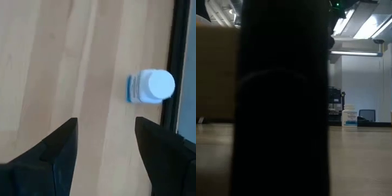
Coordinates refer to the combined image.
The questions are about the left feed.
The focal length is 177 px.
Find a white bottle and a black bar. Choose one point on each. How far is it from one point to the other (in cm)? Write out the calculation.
White bottle: at (151, 85), depth ≈ 23.4 cm
Black bar: at (177, 59), depth ≈ 32.0 cm
Difference in the image plane ≈ 9.3 cm
Depth difference = 32.0 − 23.4 = 8.6 cm
Straight-line distance = √(difference in the image plane² + depth difference²) = √(9.3² + 8.6²) = 12.7 cm
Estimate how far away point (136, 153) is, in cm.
30.8
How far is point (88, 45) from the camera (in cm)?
30.5
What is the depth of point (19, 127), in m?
0.277
